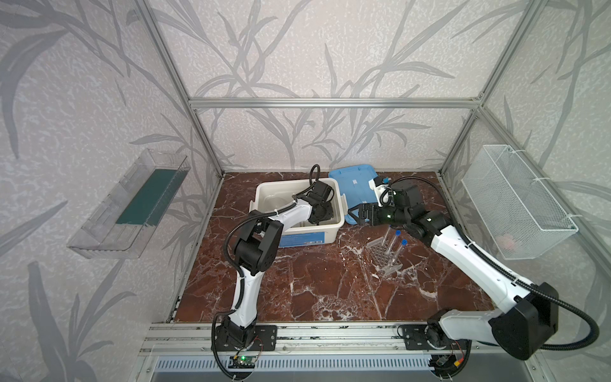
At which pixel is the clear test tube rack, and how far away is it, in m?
(383, 258), 0.909 m
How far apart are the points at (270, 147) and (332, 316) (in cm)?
79.9
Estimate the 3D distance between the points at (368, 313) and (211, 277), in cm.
59.1
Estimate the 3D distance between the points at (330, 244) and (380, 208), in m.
0.351
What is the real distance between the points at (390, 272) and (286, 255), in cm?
40.8
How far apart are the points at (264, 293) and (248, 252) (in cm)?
36.7
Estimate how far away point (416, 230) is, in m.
0.555
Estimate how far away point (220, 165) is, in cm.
122.4
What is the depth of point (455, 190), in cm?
119.5
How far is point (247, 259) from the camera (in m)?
0.557
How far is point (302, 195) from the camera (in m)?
0.775
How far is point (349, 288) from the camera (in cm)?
85.8
